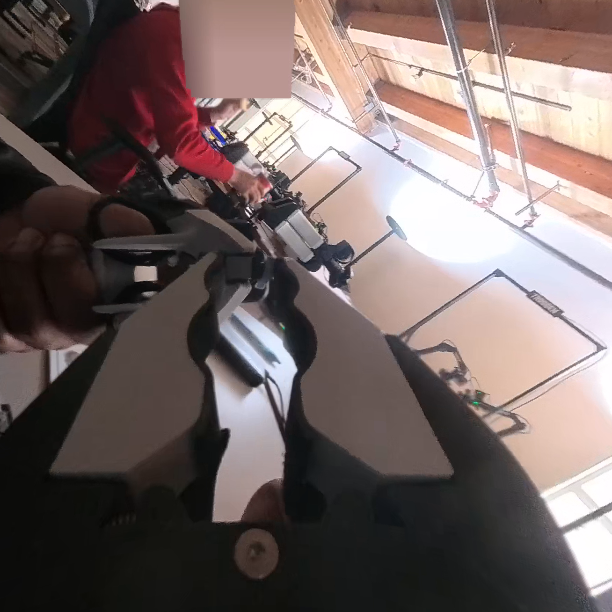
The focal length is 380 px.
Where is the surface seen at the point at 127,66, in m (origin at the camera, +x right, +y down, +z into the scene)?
(-0.501, -0.668, 0.961)

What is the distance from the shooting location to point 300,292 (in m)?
0.113

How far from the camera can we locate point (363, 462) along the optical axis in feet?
0.226

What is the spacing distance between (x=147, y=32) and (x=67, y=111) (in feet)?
1.078

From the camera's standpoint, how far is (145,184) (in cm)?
114.9

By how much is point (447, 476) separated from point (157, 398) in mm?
55

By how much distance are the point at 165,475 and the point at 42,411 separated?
0.028m

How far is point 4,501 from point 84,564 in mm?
20

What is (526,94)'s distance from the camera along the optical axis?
3.905m

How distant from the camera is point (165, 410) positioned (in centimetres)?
7.2

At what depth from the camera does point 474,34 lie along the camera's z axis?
3625 mm

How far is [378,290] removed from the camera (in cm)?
493.6

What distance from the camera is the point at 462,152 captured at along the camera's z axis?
5193 millimetres

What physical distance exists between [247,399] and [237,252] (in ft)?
1.309

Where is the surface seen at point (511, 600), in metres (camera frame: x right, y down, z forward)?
(0.026, 0.039, 0.055)

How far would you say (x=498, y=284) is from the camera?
4.169 meters

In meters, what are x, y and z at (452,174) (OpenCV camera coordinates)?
(1.858, -1.763, 5.237)
